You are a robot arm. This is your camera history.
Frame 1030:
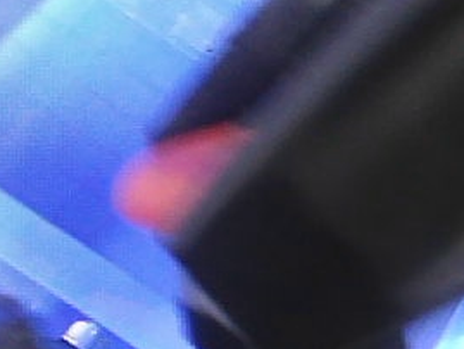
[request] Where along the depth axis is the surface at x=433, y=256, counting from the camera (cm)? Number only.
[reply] 7.6
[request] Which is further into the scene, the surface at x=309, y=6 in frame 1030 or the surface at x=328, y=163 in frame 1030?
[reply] surface at x=309, y=6 in frame 1030
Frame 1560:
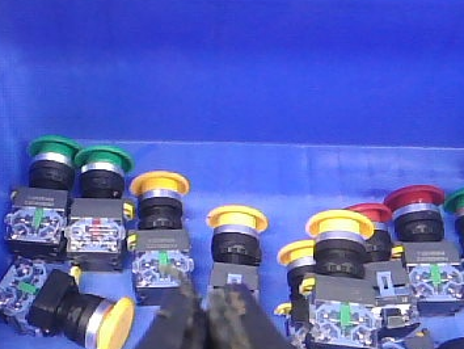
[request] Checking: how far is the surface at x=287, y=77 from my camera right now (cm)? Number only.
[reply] 41.0
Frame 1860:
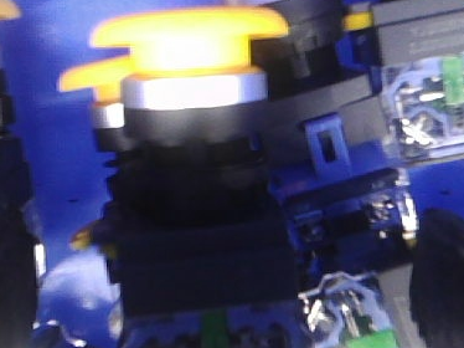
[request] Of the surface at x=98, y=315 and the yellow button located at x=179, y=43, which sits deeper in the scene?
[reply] surface at x=98, y=315
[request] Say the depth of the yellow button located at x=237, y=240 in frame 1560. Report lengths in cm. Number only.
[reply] 38.4
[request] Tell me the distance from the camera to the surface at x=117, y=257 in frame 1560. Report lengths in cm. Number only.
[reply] 38.3
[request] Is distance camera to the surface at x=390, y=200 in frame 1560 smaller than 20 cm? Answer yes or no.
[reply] no
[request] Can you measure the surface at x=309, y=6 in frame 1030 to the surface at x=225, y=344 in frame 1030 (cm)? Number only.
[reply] 4.2
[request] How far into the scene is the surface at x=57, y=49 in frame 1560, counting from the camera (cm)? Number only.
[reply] 38.2
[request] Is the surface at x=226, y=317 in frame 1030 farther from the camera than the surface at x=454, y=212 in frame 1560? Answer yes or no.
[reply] no
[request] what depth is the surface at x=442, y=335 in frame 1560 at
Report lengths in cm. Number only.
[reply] 38.8
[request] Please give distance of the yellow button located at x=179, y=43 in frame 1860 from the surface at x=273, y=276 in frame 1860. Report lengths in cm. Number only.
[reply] 4.6
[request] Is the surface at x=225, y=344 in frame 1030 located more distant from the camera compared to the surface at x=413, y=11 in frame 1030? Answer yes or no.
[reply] yes
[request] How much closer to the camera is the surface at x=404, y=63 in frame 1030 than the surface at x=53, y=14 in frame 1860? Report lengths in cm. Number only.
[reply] 8.8
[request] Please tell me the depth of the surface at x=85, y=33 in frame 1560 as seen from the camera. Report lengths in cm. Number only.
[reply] 37.4
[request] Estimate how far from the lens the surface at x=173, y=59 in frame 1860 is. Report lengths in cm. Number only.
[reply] 11.0
